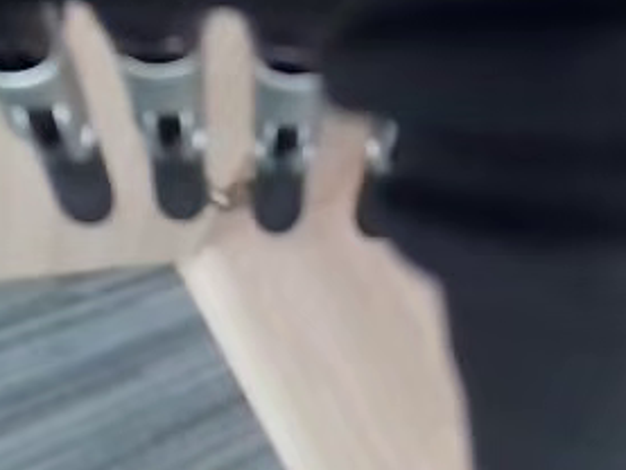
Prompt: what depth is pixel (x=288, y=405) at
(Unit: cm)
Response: 63.6 cm.

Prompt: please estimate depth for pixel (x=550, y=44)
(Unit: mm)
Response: 43 mm.

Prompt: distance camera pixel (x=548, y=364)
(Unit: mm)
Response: 51 mm.

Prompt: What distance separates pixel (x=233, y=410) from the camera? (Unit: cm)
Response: 67.6 cm.

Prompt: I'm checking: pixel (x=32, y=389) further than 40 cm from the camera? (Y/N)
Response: Y.

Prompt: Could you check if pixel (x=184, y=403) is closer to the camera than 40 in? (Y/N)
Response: Y.

